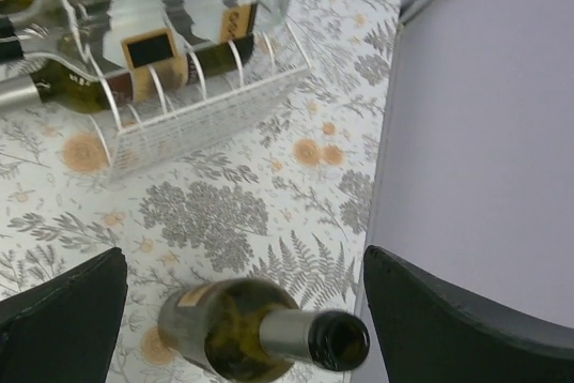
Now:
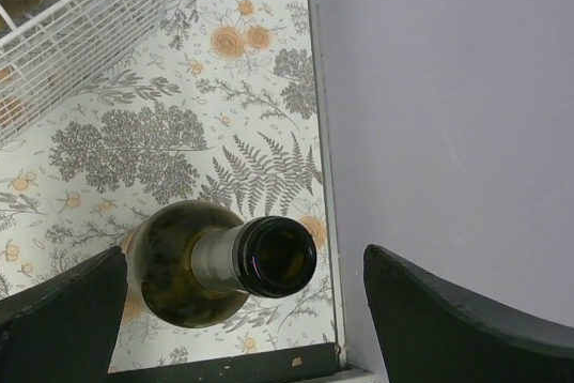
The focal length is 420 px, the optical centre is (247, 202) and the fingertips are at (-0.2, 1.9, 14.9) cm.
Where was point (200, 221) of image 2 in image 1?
[266, 297]
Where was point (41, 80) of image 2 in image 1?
[154, 143]
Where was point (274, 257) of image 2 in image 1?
[337, 341]
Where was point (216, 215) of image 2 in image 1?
[278, 295]
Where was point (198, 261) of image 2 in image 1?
[267, 329]
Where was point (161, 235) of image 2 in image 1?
[233, 300]
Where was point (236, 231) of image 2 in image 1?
[307, 313]
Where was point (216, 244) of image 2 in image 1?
[289, 319]
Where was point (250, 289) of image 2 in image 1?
[316, 360]
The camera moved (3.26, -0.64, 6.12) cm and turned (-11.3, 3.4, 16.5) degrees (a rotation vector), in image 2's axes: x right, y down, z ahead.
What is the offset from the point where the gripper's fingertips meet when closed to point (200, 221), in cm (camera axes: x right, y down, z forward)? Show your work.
Same point in image 1: (266, 297)
Lens distortion: small
With the camera's turn undone = (266, 297) rotated by (11.3, -3.4, -16.5) degrees = (255, 208)
Disparity in x = 255 - 200 = 55 px
Pixels from centre = 255 - 247 = 8 px
Depth = (focal length · move right - pixels from centre · move ahead) / disparity = (420 · 3.26 - 8 · 6.12) / 55 = (1369.2 - 48.96) / 55 = 1320.24 / 55 = 24.0 cm
Right of the camera = (x - centre x) · depth / focal length = (200 - 247) · 24.0 / 420 = -2.7 cm
Down from the camera = (y - centre y) · depth / focal length = (221 - 202) · 24.0 / 420 = 1.1 cm
From the fingertips = (right, down, depth) - fingertips = (-2.7, 1.1, 24.0) - (-0.2, 1.9, 14.9) = (-2.5, -0.8, 9.1) cm
Between the fingers? no
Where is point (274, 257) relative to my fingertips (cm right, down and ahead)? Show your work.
Same point in image 1: (337, 341)
Lens distortion: small
With the camera's turn undone = (337, 341) rotated by (11.3, -3.4, -16.5) degrees = (331, 228)
Disparity in x = 331 - 274 = 57 px
Pixels from centre = 331 - 247 = 84 px
Depth = (focal length · move right - pixels from centre · move ahead) / disparity = (420 · 3.26 - 84 · 6.12) / 57 = (1369.2 - 514.08) / 57 = 855.12 / 57 = 15.0 cm
Right of the camera = (x - centre x) · depth / focal length = (274 - 247) · 15.0 / 420 = 1.0 cm
Down from the camera = (y - centre y) · depth / focal length = (257 - 202) · 15.0 / 420 = 2.0 cm
From the fingertips = (right, down, depth) - fingertips = (1.0, 2.0, 15.0) - (-0.2, 1.9, 14.9) = (1.2, 0.1, 0.1) cm
Between the fingers? yes
